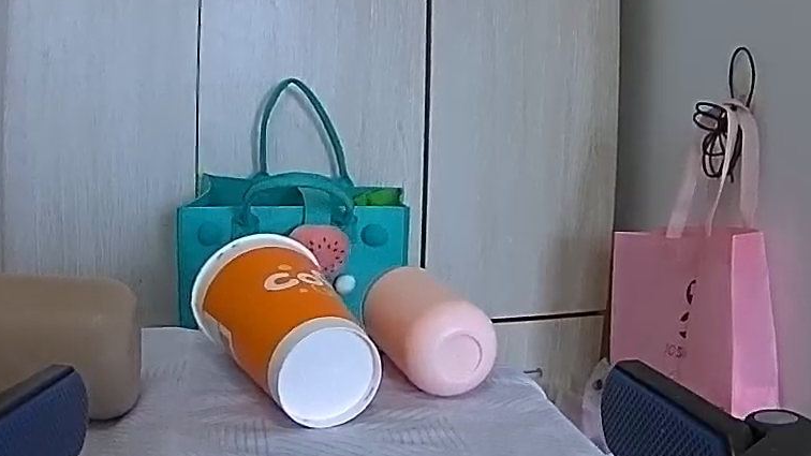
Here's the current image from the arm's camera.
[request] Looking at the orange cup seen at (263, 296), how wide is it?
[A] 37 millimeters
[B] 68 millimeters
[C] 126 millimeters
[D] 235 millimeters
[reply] B
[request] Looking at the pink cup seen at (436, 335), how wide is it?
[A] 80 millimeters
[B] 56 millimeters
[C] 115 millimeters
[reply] B
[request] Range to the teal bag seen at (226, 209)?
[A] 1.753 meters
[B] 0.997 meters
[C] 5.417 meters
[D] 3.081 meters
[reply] B
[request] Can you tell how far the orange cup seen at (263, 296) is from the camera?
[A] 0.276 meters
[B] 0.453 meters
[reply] B
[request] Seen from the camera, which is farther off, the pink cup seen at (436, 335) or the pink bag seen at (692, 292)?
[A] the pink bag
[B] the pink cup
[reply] A
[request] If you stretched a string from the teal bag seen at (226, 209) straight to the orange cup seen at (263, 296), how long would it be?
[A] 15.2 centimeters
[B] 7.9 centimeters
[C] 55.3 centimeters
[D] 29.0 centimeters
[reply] C
